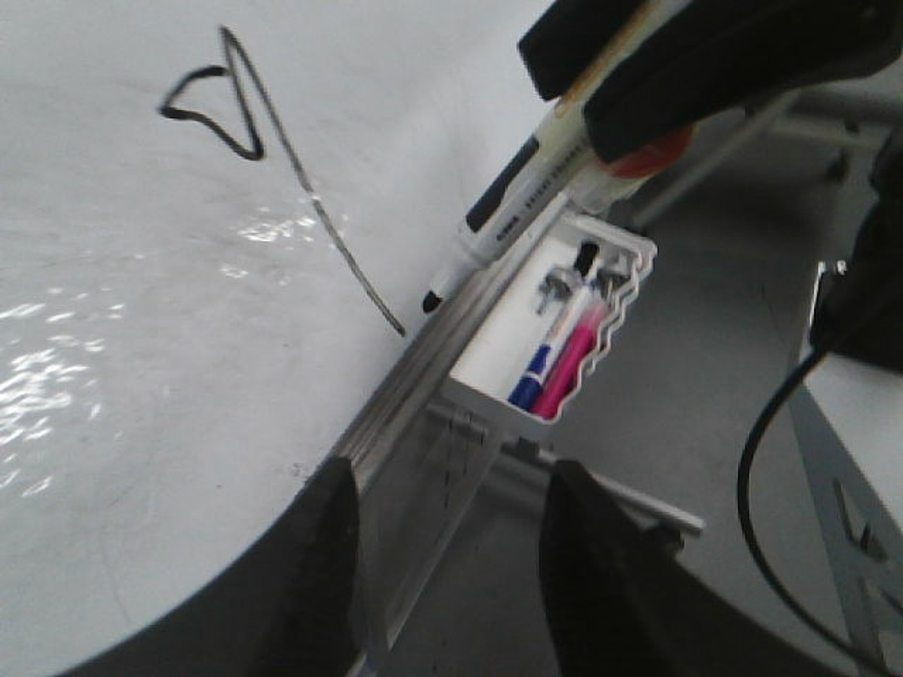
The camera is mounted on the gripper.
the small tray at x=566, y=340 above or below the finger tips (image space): Above.
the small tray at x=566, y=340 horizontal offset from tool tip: 9 centimetres to the right.
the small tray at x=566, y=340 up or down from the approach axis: Down.
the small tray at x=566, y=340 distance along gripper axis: 36 centimetres.
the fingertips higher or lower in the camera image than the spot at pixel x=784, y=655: Higher.
